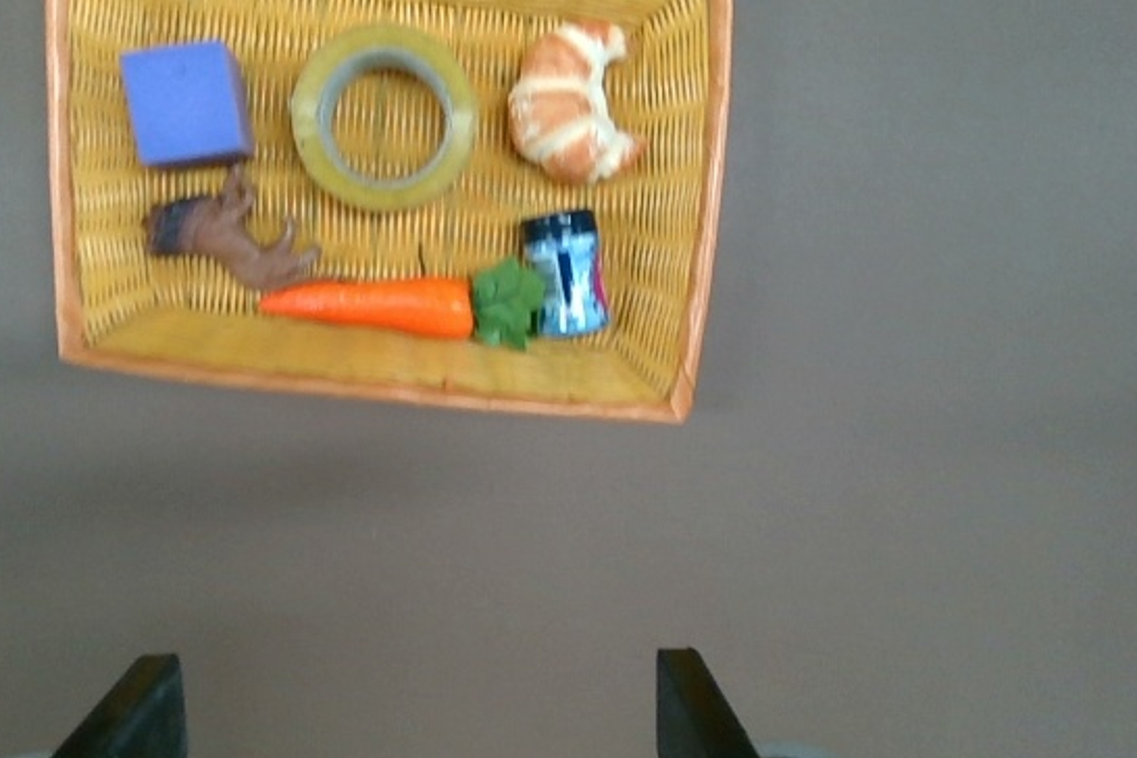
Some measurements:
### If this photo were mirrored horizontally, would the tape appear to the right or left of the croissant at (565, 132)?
right

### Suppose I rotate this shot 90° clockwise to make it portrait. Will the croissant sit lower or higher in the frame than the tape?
lower

